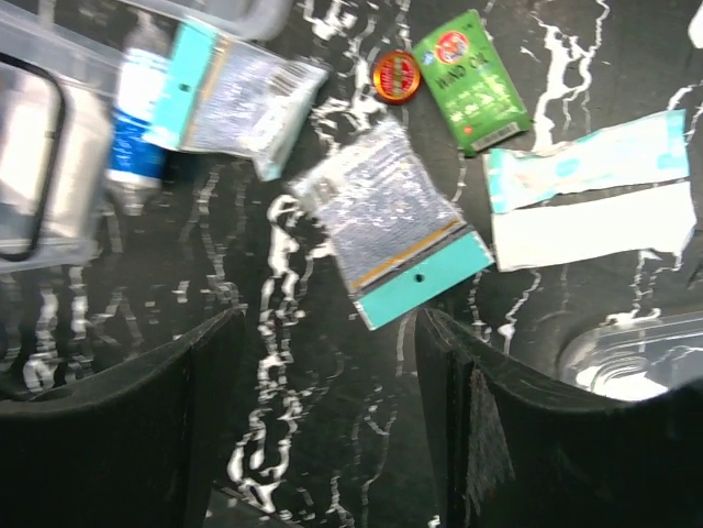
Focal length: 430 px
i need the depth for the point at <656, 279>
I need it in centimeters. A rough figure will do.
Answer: Looks like 21 centimeters.
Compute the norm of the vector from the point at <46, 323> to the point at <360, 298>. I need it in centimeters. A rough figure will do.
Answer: Best guess: 28 centimeters.
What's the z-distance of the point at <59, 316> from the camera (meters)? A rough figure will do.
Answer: Estimated at 0.34 meters.
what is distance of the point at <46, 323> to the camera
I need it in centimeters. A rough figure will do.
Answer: Somewhere near 35 centimeters.
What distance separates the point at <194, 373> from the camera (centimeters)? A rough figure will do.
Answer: Roughly 10 centimeters.
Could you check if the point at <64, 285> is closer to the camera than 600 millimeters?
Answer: yes
